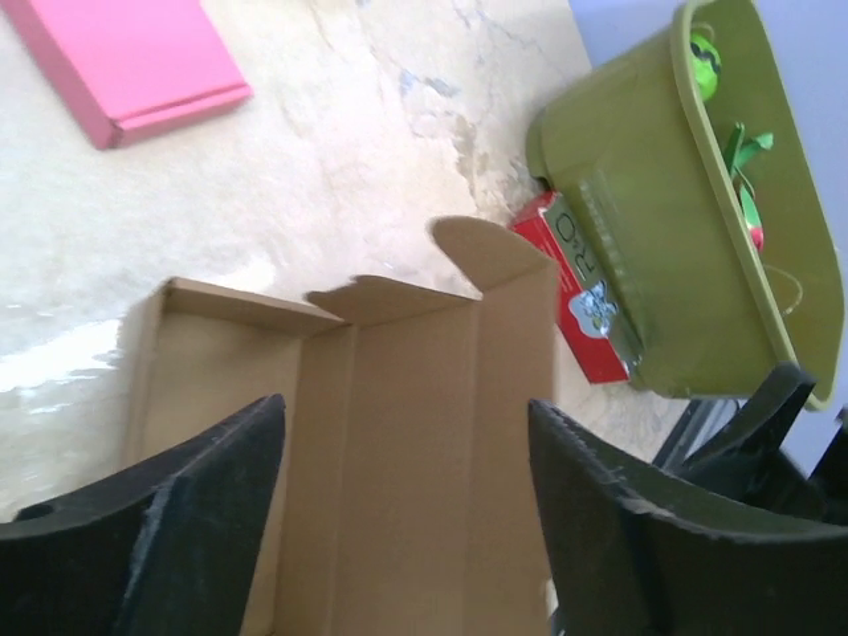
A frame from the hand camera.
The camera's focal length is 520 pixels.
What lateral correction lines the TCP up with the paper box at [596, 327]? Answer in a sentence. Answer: My estimate is 0.162 m right.
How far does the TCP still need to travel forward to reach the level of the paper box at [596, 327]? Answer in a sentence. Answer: That'd be 0.232 m.
